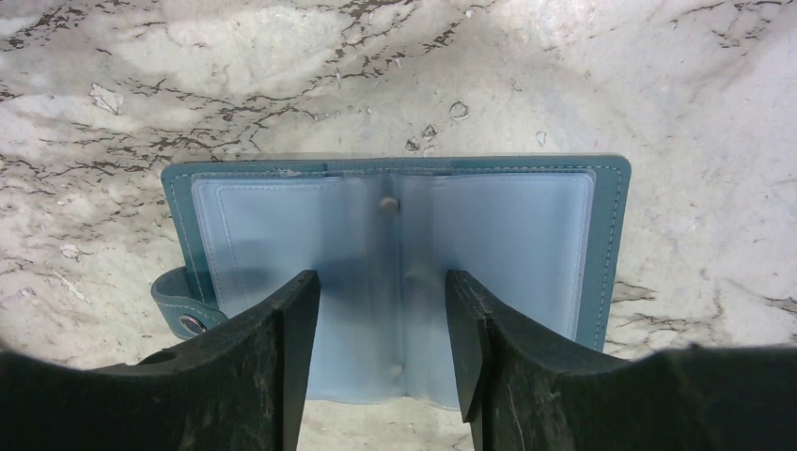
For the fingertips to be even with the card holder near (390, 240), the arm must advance 0.011 m.
